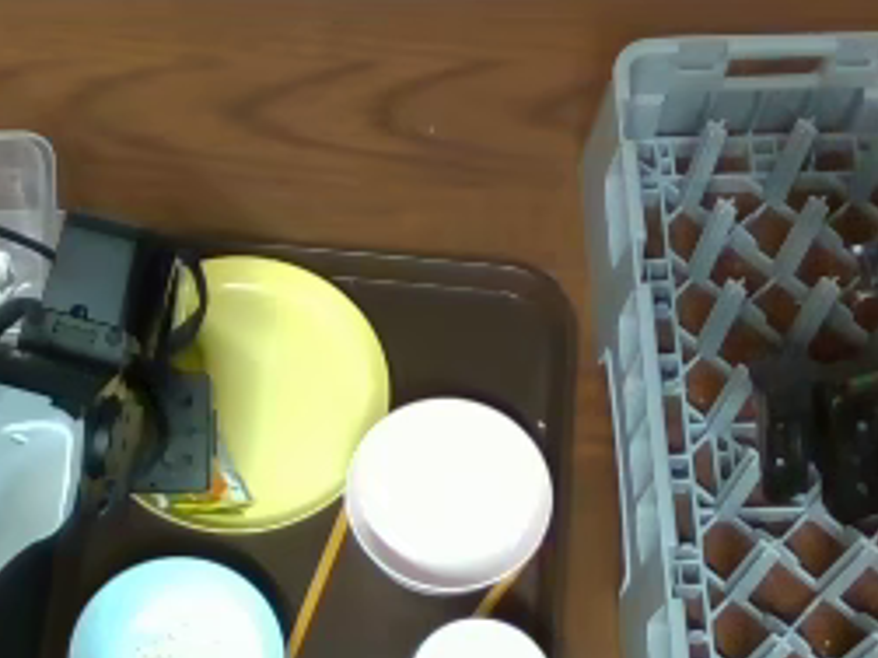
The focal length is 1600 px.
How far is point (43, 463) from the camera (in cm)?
63.6
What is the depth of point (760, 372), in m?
0.69
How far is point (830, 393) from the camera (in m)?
0.67
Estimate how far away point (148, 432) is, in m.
0.81
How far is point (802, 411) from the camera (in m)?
0.69
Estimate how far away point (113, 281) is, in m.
0.73
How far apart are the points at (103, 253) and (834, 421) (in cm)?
32.9
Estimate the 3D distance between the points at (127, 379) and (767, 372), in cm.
31.1
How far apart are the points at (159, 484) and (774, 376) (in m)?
0.33
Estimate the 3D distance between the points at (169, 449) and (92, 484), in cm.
15.0
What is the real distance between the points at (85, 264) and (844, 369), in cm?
33.6
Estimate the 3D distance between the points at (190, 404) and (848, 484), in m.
0.34
